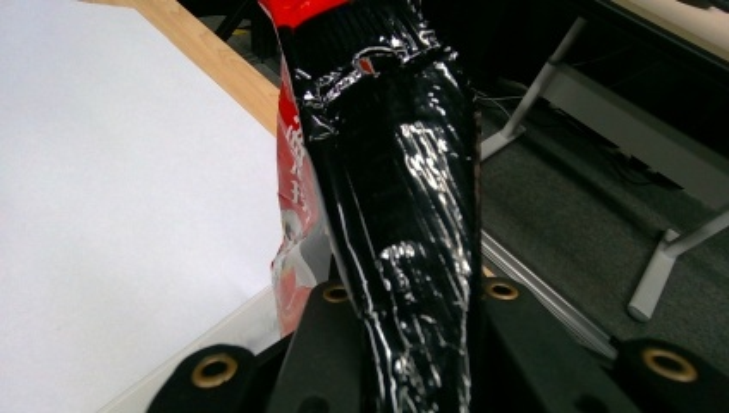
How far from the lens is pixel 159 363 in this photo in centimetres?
27.3

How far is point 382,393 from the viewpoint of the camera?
61 mm

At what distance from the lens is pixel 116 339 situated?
0.276 m

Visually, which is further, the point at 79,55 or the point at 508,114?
the point at 508,114

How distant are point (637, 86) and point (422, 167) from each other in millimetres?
1691

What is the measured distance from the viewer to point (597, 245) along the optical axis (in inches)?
55.53

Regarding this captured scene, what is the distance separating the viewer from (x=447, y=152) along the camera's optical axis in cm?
7.2

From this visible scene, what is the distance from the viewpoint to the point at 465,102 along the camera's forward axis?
7.5cm

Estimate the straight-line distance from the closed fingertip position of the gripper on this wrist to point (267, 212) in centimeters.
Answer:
28.2

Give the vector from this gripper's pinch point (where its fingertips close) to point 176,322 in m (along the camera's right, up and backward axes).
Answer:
(-0.156, -0.085, -0.180)

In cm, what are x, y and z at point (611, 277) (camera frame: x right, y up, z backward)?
(88.6, -25.7, -133.0)

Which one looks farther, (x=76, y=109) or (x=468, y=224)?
(x=76, y=109)

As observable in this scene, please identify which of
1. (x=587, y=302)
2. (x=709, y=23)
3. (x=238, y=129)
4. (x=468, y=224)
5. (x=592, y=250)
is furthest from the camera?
(x=592, y=250)

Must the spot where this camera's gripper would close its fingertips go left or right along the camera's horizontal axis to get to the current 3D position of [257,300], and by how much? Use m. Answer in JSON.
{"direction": "left", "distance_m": 0.086}

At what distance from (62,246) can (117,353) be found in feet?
0.356

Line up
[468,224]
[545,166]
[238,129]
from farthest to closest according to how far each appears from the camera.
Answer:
[545,166]
[238,129]
[468,224]

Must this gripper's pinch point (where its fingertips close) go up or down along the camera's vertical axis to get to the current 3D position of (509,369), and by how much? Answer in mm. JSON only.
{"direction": "down", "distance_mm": 20}

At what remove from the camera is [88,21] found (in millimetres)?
486

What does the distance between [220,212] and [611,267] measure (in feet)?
4.794

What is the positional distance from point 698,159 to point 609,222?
1.198 feet

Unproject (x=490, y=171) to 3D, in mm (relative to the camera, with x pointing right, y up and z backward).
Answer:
(519, 143, -1528)

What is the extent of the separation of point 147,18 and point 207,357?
1.992 feet

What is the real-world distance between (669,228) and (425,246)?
6.498 feet

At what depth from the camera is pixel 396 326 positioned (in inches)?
2.49

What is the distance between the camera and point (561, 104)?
4.788 ft

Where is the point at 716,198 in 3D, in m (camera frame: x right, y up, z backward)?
(1.202, 0.025, -1.268)
